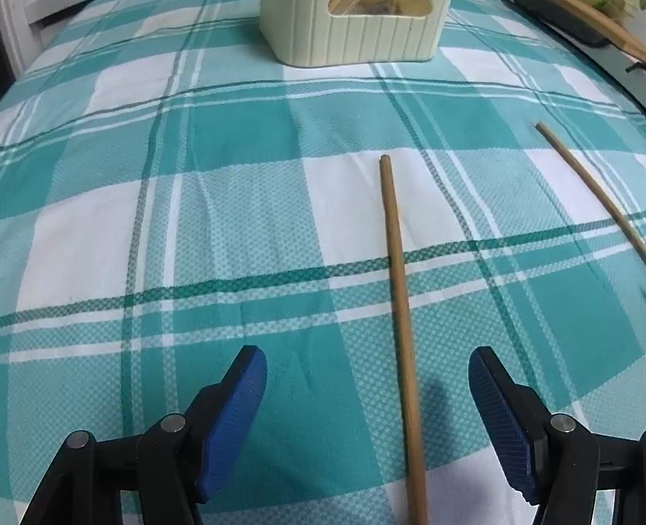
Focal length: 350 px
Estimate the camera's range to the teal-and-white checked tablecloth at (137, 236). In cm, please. 16.6 cm.
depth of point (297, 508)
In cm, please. 10.6 cm.
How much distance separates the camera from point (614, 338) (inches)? 5.7 in.
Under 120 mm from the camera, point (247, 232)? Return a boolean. False
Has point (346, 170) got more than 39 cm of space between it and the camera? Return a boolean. False
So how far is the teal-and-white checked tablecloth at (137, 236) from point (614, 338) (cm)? 26.3 cm.
